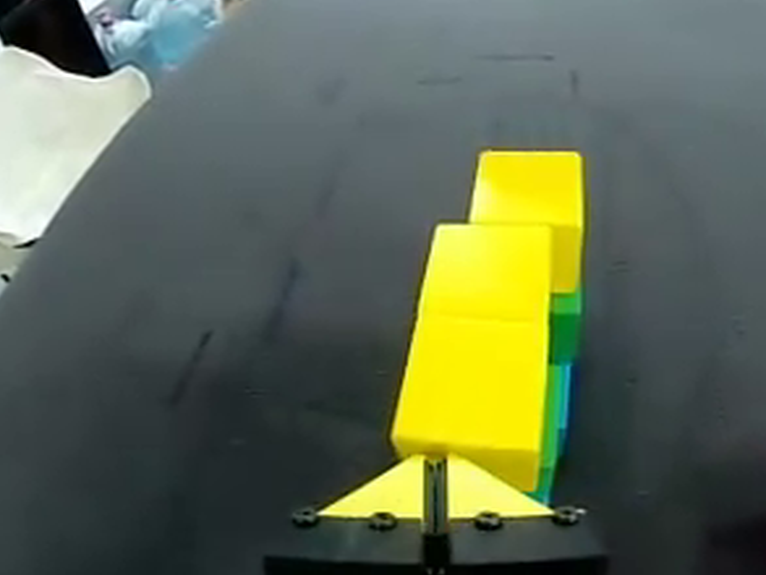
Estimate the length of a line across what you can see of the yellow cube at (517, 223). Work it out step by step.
Actual size: about 2.7 cm
Endpoints: (479, 223), (581, 223)
Apparent size = 581 - 479 = 102 px
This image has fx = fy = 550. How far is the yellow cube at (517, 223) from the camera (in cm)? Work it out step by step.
Depth = focal length * actual size / apparent size = 550 * 2.7 / 102 = 14.6 cm
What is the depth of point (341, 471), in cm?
19.5
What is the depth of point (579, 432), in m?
0.193
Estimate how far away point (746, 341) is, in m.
0.205
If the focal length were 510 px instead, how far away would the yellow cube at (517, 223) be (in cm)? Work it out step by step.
Depth = focal length * actual size / apparent size = 510 * 2.7 / 102 = 13.5 cm
